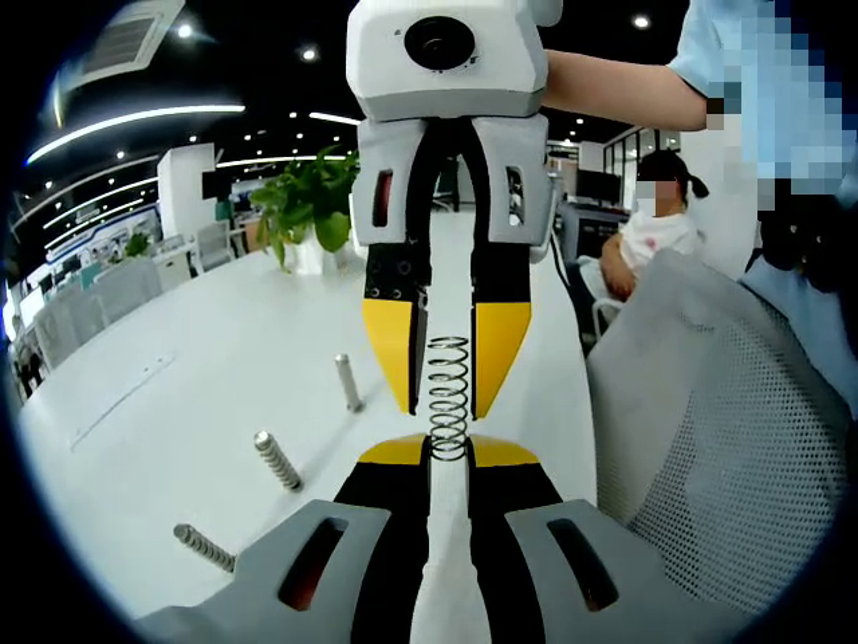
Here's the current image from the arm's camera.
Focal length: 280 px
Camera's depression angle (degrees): 28
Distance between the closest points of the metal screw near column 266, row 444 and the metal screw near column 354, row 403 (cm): 9
